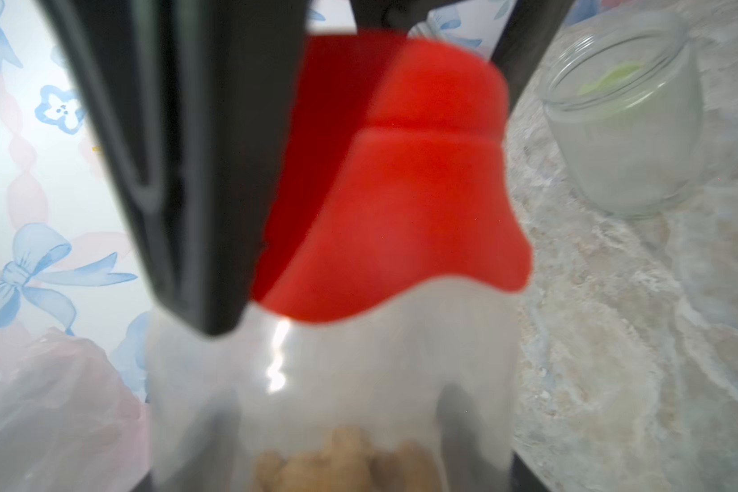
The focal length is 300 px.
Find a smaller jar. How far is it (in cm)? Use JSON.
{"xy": [621, 86], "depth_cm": 18.6}
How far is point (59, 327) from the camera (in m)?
0.45
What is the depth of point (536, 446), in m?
0.22
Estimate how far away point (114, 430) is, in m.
0.14
